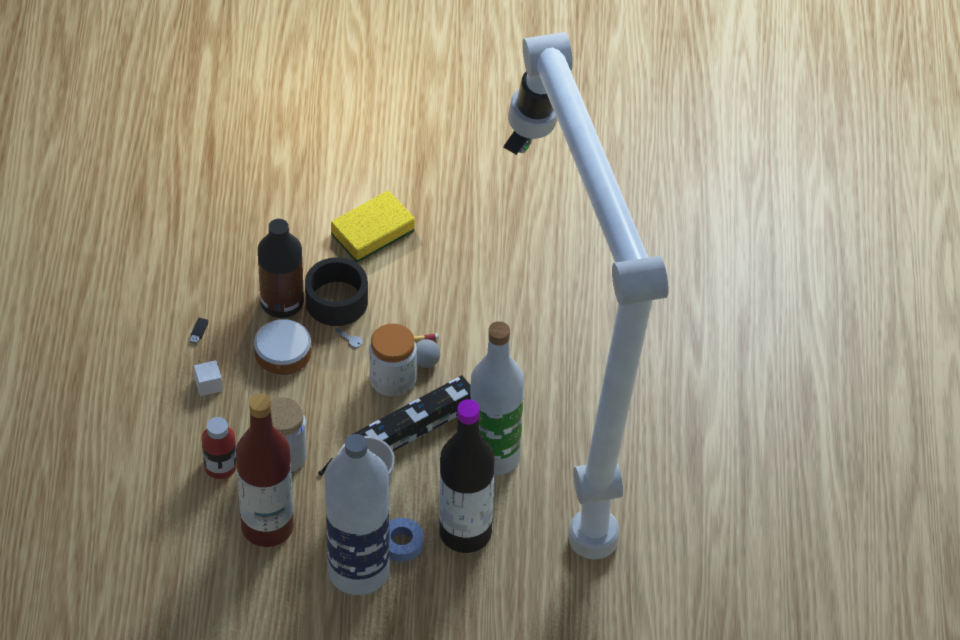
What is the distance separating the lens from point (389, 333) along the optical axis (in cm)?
482.5

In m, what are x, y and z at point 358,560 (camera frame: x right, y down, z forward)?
(-0.170, 0.337, 4.593)

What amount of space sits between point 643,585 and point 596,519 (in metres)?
0.122

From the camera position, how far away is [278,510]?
4647 millimetres

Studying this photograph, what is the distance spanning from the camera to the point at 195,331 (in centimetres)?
493.6

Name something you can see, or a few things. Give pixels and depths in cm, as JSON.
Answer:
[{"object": "can", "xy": [282, 347], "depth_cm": 488.6}, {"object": "cube", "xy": [208, 378], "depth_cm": 485.0}]

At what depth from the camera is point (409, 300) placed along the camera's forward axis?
196.41 inches

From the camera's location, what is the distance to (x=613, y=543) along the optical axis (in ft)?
15.396

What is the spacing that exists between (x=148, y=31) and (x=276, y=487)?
1035 millimetres

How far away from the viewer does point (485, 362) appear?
15.192 feet

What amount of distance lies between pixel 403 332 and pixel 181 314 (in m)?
0.367

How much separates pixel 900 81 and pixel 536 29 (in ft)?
1.949

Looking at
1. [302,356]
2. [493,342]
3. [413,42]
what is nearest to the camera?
[493,342]

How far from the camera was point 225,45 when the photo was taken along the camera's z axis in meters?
5.301

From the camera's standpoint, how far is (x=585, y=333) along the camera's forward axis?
4.956m

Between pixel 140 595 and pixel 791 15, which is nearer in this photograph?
pixel 140 595

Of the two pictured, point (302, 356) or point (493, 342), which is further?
point (302, 356)

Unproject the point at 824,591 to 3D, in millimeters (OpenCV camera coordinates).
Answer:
(492, 387, 4681)
